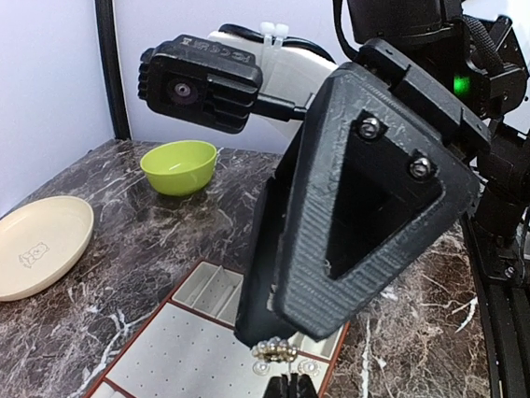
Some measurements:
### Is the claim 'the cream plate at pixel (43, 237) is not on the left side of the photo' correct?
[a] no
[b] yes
a

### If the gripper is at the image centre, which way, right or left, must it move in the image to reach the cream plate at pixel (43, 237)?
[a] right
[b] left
b

